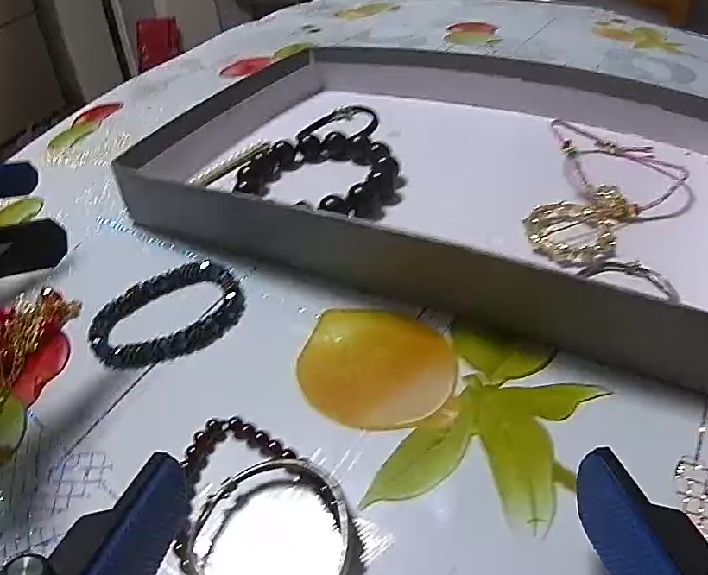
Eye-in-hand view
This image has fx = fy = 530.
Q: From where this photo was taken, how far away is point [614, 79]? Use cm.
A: About 27.3 cm.
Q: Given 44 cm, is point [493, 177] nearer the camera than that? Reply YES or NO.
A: YES.
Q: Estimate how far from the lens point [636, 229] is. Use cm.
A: About 21.9 cm.
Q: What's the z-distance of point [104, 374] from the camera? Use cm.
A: About 19.5 cm.
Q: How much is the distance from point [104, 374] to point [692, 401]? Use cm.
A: About 22.0 cm.
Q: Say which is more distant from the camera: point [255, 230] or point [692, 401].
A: Point [255, 230].
